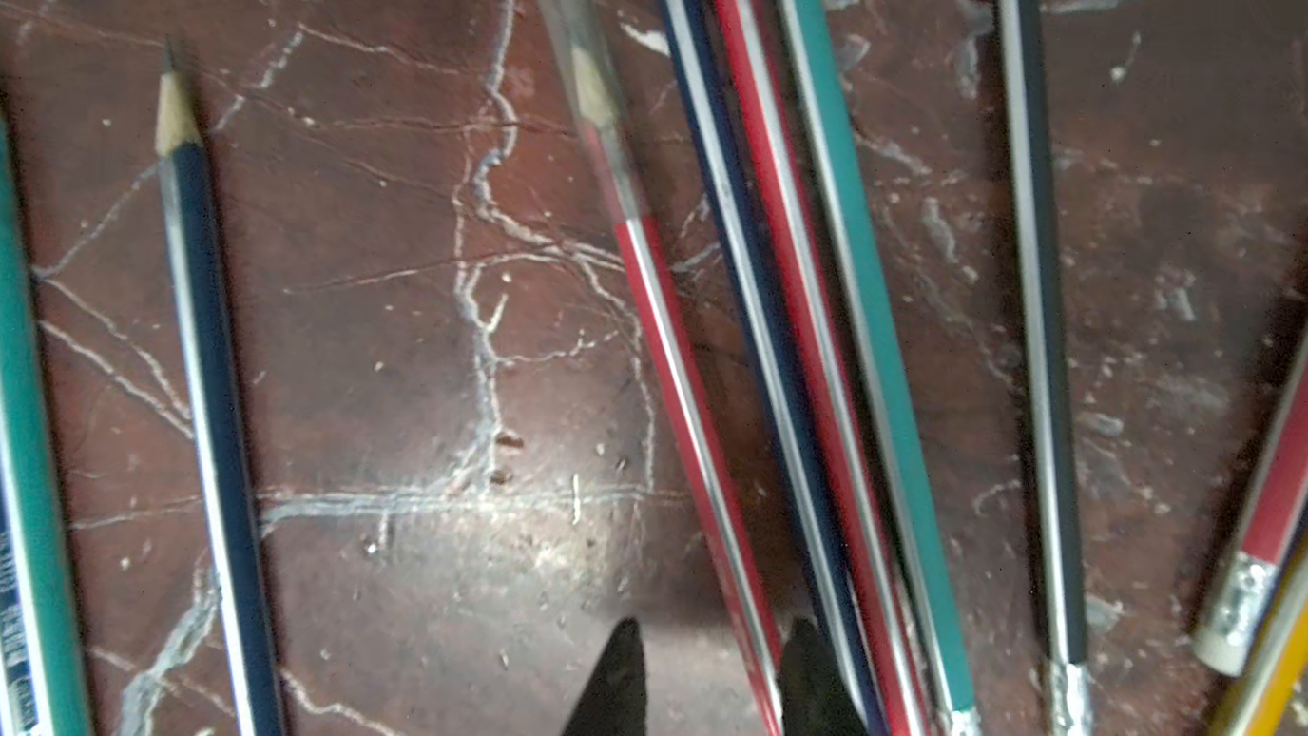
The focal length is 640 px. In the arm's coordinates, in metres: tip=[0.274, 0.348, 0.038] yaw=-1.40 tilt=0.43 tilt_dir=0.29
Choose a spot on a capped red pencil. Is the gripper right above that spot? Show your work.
Capped red pencil: at (662, 319)
Spot straight below the gripper: (719, 591)
Error right in the picture ~ -0.010 m
Error up in the picture ~ 0.045 m
Picture right, in the arm's axes = (cos(yaw), sin(yaw)) = (cos(-1.40), sin(-1.40)) = (0.170, -0.985)
Picture up, in the arm's axes = (-sin(yaw), cos(yaw)) = (0.985, 0.170)
Move = error right * picture right + error up * picture up = -0.010 * (0.170, -0.985) + 0.045 * (0.985, 0.170) = (0.043, 0.018) m
Target = tip + move = (0.274, 0.348) + (0.043, 0.018) = (0.317, 0.366) m
Length of the move = sqrt(0.043**2 + 0.018**2) = 0.047 m
Lined up (within 0.02 m)? 0.047 >= 0.02, so no
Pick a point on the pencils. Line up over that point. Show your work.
Pencils: at (800, 221)
Spot straight below the gripper: (719, 591)
Error right in the picture ~ 0.013 m
Error up in the picture ~ 0.061 m
Picture right, in the arm's axes = (cos(yaw), sin(yaw)) = (cos(-1.40), sin(-1.40)) = (0.170, -0.985)
Picture up, in the arm's axes = (-sin(yaw), cos(yaw)) = (0.985, 0.170)
Move = error right * picture right + error up * picture up = 0.013 * (0.170, -0.985) + 0.061 * (0.985, 0.170) = (0.062, -0.002) m
Target = tip + move = (0.274, 0.348) + (0.062, -0.002) = (0.336, 0.346) m
Length of the move = sqrt(0.062**2 + (-0.002)**2) = 0.062 m
Lined up to begin with (within 0.02 m)? 0.062 >= 0.02, so no
